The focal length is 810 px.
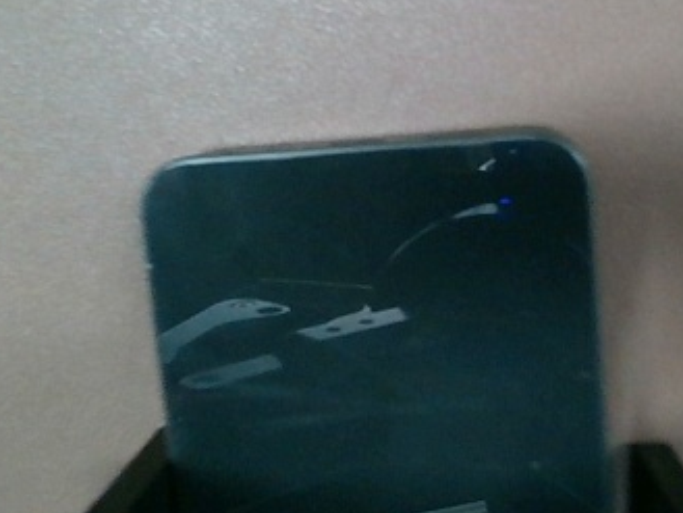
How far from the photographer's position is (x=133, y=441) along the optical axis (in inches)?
6.44

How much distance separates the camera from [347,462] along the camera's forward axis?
13.4cm

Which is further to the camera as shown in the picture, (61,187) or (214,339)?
(61,187)

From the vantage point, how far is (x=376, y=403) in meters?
0.132

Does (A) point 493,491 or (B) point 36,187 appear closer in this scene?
(A) point 493,491

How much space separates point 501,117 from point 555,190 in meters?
0.023

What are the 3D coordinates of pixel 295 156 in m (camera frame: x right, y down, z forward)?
(-0.007, -0.016, 0.130)

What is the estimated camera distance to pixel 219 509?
141mm

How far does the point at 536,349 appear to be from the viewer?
4.87 inches

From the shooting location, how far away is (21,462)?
170mm

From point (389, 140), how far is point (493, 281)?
0.096 feet

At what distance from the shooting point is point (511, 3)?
13.1 centimetres

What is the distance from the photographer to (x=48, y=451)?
168 millimetres

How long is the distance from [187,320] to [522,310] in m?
0.054

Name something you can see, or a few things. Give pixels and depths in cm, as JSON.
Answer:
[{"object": "black phone", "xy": [383, 381], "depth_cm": 13.1}]

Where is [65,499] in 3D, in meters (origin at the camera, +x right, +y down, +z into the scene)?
(-0.052, 0.046, 0.170)

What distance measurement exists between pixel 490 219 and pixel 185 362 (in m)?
0.055
